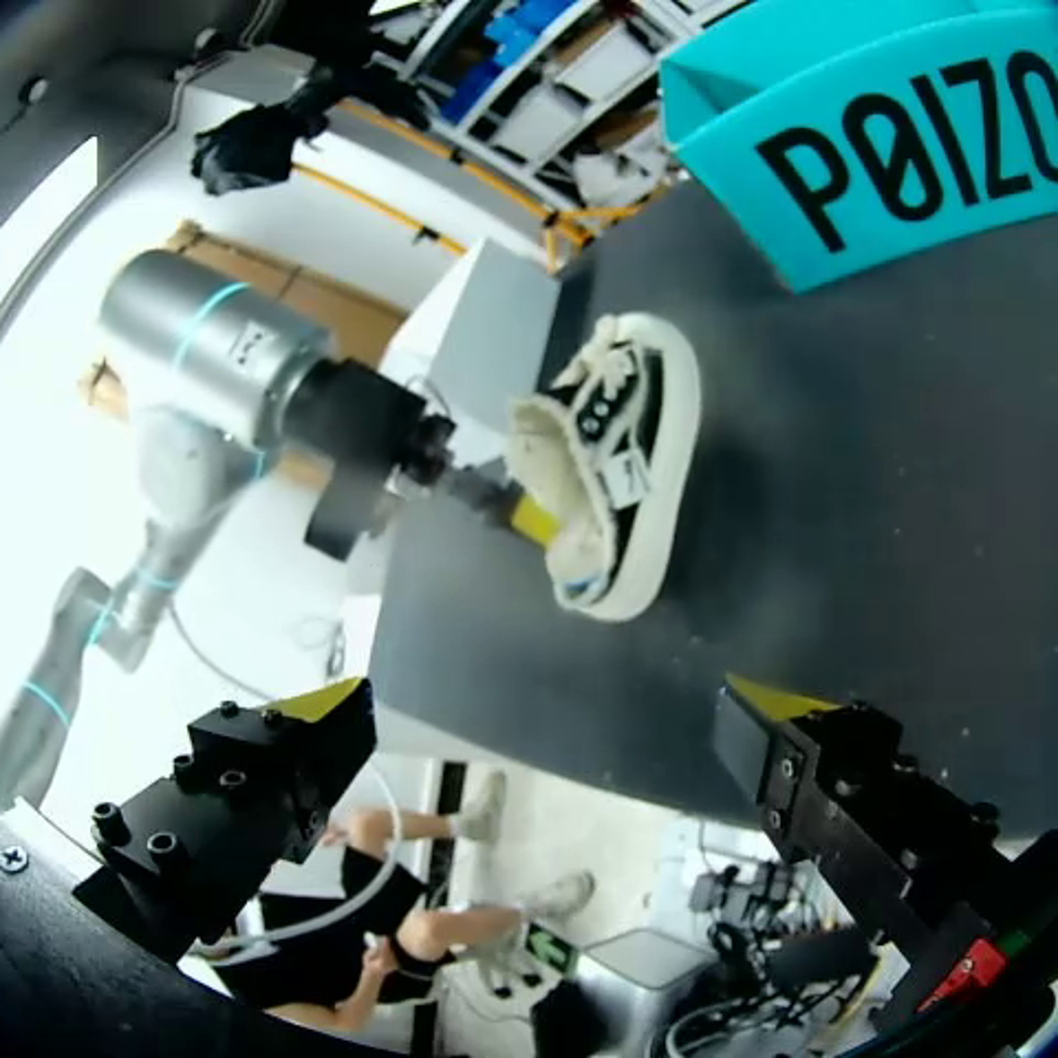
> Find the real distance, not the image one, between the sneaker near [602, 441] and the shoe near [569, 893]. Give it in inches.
53.1 in.
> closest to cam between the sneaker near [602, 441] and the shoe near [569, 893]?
The sneaker.
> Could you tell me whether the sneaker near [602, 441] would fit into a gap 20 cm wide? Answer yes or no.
Yes.
